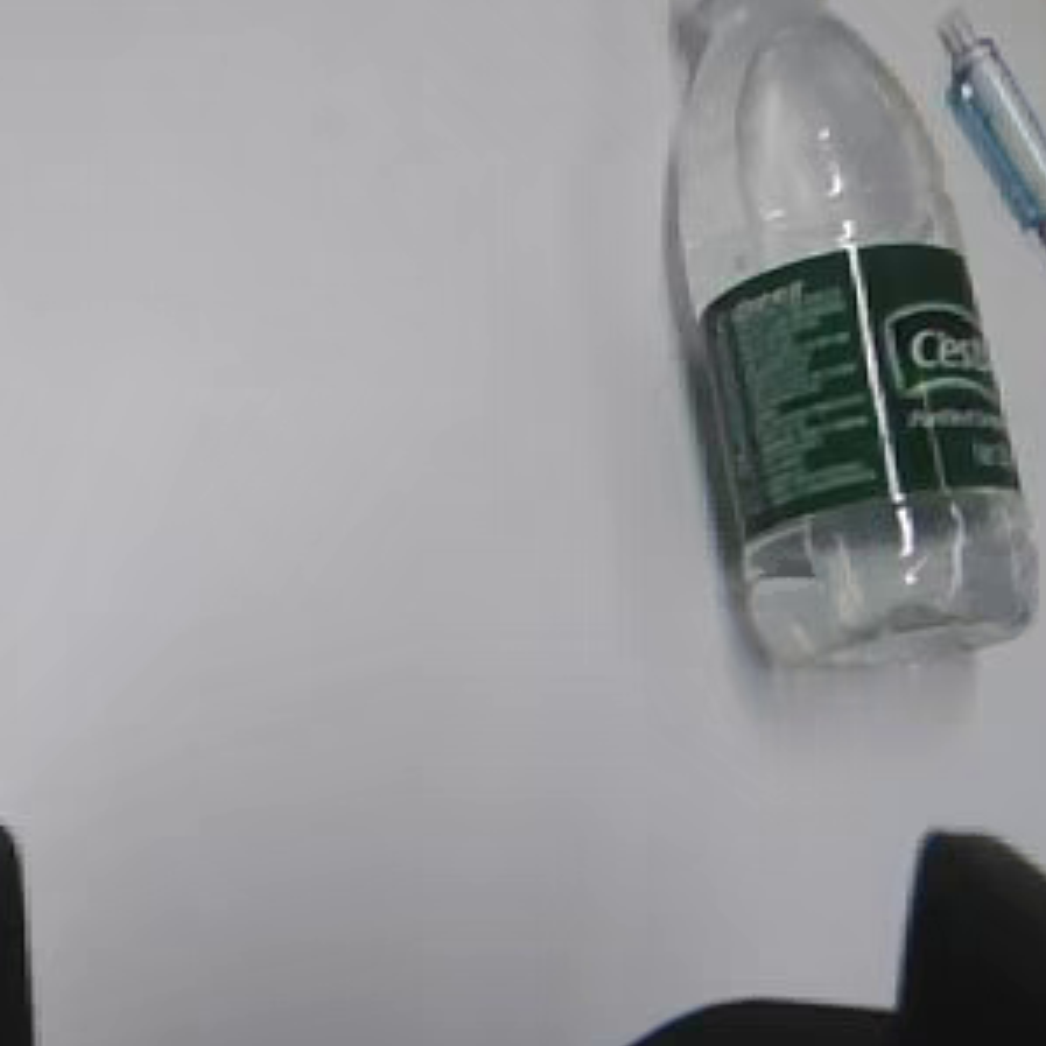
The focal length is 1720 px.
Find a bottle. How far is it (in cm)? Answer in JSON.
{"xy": [862, 449], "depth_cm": 34.7}
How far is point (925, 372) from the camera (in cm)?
35.1
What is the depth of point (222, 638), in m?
0.367
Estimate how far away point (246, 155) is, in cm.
40.2
